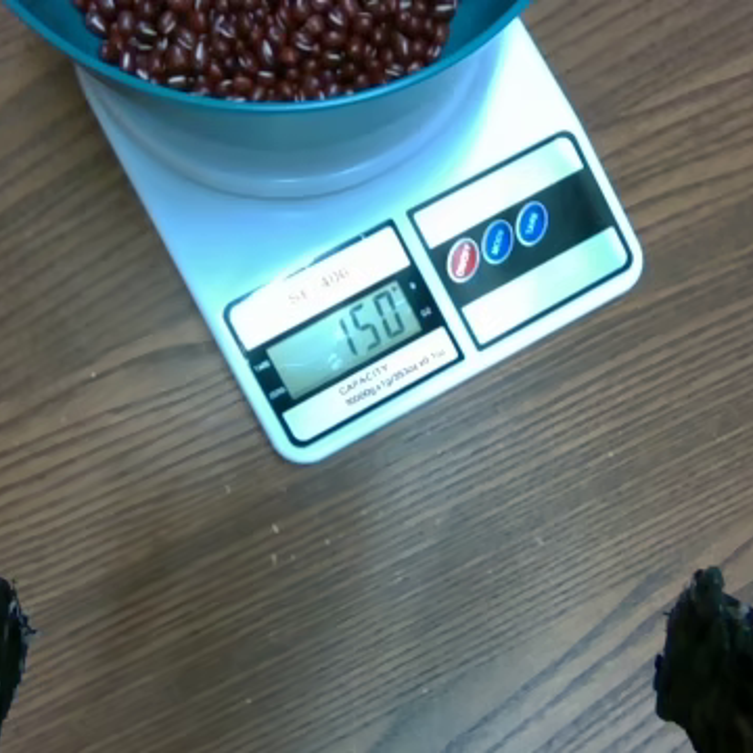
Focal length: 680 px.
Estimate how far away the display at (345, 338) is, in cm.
23.7
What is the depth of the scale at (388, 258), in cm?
24.2
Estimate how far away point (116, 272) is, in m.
0.252
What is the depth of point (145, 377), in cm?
25.0
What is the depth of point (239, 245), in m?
0.233
